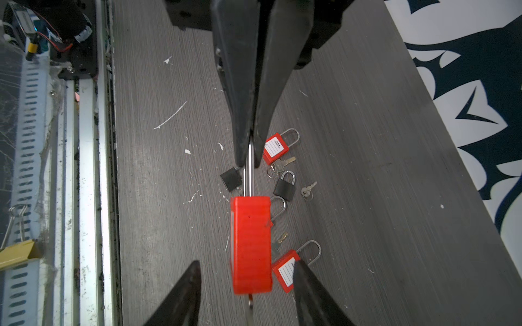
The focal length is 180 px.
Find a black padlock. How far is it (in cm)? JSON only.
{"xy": [285, 189], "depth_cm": 32.7}
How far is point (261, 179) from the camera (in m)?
0.338
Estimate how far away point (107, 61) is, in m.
0.369
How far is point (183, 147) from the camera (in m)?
0.334
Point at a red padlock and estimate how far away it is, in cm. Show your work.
Pixel: (276, 148)
Edges: (273, 135), (286, 152)
Apparent size = √((286 - 273)² + (152 - 135)²) = 21 px
True size ≈ 3.8 cm
Distance = focal length × true size / apparent size = 180 × 3.8 / 21 = 32.6 cm
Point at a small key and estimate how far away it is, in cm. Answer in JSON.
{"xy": [305, 190], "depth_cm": 34.1}
